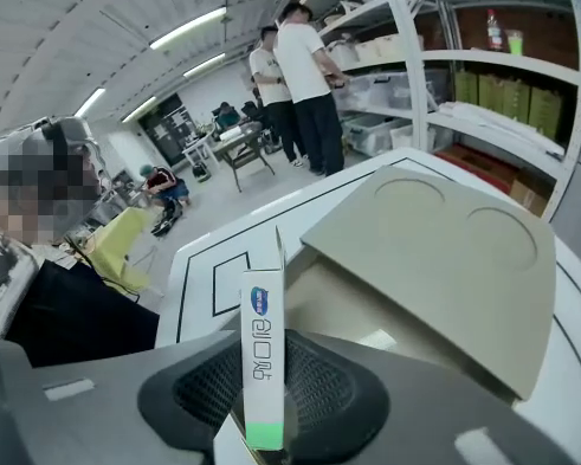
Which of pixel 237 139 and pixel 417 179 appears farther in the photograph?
pixel 237 139

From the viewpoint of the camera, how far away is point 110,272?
0.946 meters

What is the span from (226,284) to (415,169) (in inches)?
15.79

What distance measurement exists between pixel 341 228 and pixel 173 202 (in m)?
3.191

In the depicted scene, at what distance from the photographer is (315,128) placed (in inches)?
63.57

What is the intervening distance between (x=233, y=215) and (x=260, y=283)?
2.071m

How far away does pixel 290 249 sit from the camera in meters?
0.266

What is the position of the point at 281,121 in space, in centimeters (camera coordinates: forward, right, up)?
(206.1, -8.9, 139.8)

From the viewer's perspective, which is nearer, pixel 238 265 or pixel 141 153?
pixel 238 265

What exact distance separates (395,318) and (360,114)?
7.724 feet

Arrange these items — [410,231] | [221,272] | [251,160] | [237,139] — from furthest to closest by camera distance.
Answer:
[251,160] → [237,139] → [221,272] → [410,231]

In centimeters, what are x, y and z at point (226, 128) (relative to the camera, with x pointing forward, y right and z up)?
(323.8, -125.0, 215.7)

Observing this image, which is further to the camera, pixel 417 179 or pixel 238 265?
pixel 238 265

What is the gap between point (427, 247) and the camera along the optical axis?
0.481 feet

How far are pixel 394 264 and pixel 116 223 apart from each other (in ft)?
5.940

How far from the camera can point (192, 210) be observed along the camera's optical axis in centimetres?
262.6

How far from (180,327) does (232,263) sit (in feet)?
0.420

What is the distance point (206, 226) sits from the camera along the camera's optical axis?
2.095 meters

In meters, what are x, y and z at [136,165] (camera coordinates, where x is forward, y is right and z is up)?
(4.123, -4.606, 2.162)

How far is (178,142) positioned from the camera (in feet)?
16.605

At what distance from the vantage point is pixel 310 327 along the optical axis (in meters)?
0.172

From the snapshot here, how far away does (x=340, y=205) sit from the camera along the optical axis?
218 millimetres

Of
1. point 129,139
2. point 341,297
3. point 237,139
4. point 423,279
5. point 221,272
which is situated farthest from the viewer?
point 129,139
